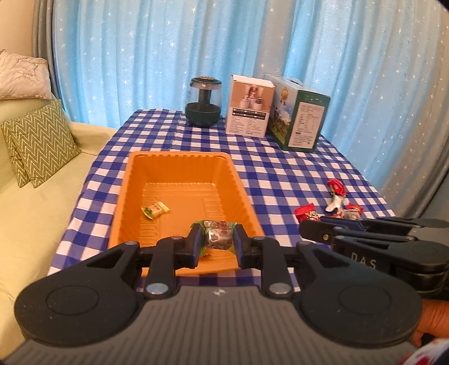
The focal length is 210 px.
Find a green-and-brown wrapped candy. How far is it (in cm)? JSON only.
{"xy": [219, 233], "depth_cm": 13.7}
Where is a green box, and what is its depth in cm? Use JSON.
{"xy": [299, 112], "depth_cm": 57.2}
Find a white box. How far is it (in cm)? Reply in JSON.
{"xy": [249, 105], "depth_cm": 63.8}
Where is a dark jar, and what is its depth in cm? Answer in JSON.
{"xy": [203, 102], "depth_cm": 69.1}
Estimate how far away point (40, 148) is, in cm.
78.7
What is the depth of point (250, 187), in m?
0.48
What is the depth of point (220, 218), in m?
0.39
